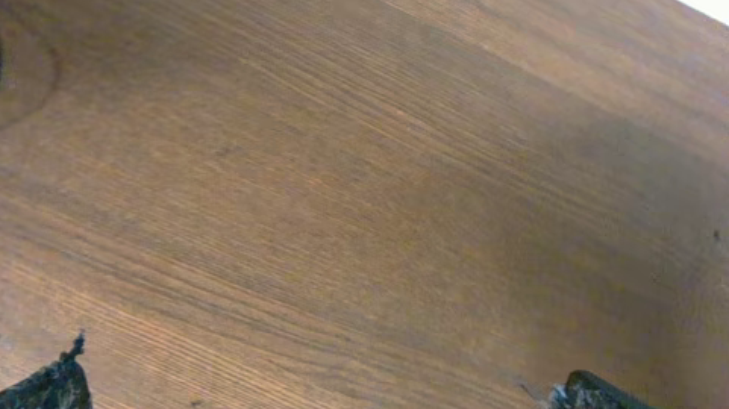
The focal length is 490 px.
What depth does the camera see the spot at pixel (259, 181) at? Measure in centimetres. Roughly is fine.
31 cm
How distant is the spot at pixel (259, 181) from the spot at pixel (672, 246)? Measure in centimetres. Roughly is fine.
31 cm
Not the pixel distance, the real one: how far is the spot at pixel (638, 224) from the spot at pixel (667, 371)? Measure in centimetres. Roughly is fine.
10 cm
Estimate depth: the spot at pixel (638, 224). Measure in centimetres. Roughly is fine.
38 cm
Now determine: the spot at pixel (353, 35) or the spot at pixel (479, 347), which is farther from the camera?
the spot at pixel (353, 35)
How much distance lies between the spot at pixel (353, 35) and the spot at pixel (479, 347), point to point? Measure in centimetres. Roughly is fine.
24 cm
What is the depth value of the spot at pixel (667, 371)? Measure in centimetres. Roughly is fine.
35 cm
